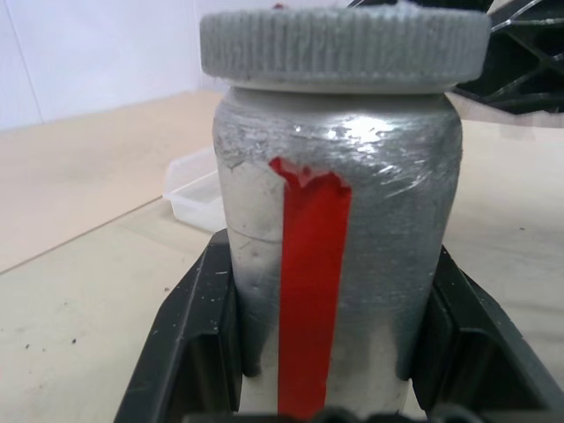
Who's closer to the camera, the spot at pixel <446, 360> or the spot at pixel <107, 225>? Reply in plain English.
The spot at pixel <446, 360> is closer to the camera.
Give the depth of the spot at pixel <445, 211> relative to the camera. Report lengths in centimetres. Reply in plain English.
Maybe 6.0 cm.
For this image, determine the depth of the spot at pixel <231, 321>. Report lengths in centimetres. Reply in plain English.
Around 6.5 cm.
The spot at pixel <451, 289> — depth in centimetres? Reply in plain English.
Close to 6.6 cm.
how far away is the spot at pixel <259, 320> from the camera in this shot
Report lengths in centimetres. Reply in plain English.
Its depth is about 6.7 cm.
